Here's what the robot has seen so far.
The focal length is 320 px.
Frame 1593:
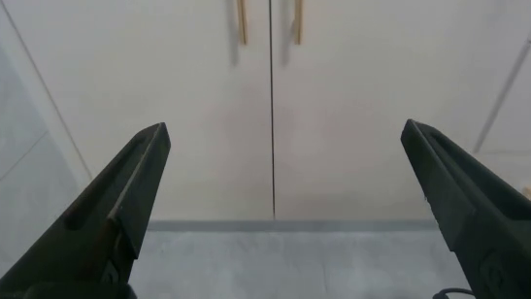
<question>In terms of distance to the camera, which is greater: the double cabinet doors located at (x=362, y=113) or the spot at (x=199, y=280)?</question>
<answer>the spot at (x=199, y=280)</answer>
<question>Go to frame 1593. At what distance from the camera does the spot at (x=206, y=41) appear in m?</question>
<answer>roughly 0.50m</answer>
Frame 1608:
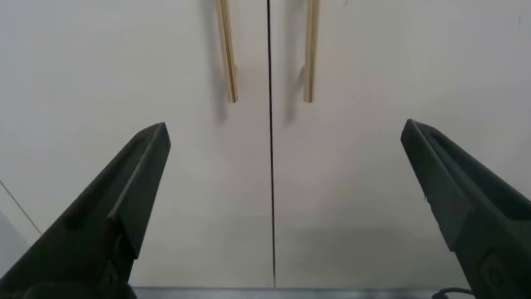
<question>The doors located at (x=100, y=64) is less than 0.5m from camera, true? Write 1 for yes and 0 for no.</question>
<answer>1</answer>
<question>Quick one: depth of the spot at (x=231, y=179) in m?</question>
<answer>roughly 0.44m</answer>
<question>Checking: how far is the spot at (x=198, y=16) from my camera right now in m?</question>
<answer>roughly 0.29m</answer>
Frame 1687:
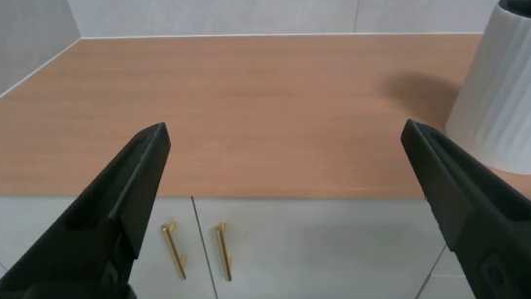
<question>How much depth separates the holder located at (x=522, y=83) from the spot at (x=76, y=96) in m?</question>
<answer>roughly 0.27m</answer>
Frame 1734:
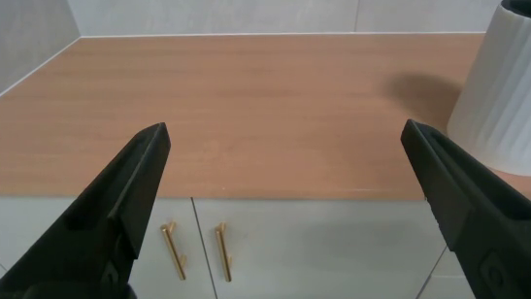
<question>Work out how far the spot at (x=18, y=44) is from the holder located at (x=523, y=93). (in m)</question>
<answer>roughly 0.94m</answer>
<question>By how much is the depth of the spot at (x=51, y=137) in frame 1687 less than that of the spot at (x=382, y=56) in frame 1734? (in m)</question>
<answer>0.22m</answer>
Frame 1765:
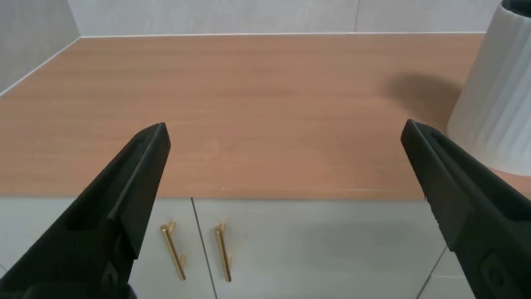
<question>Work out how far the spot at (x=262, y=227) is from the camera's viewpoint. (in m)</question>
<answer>roughly 0.48m</answer>
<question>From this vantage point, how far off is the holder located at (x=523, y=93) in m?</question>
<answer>roughly 0.37m</answer>
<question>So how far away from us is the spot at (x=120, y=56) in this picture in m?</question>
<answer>roughly 0.79m</answer>
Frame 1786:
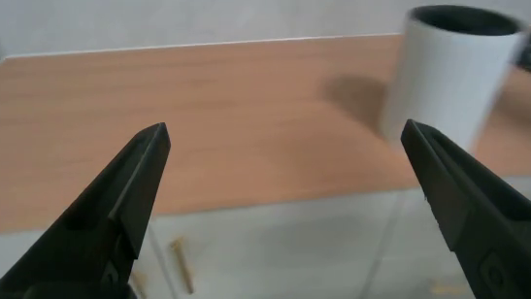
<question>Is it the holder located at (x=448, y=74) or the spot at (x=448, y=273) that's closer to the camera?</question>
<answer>the holder located at (x=448, y=74)</answer>
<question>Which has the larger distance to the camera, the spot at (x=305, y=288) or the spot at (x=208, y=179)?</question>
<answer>the spot at (x=305, y=288)</answer>
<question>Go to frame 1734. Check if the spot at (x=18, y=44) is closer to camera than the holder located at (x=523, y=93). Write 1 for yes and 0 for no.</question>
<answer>0</answer>
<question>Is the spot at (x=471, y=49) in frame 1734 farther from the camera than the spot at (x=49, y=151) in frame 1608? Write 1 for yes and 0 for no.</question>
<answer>1</answer>
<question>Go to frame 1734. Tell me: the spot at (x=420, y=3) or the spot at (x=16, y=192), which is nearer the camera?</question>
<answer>the spot at (x=16, y=192)</answer>
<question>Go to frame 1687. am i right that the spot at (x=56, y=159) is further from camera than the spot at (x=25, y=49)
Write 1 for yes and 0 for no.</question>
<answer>0</answer>
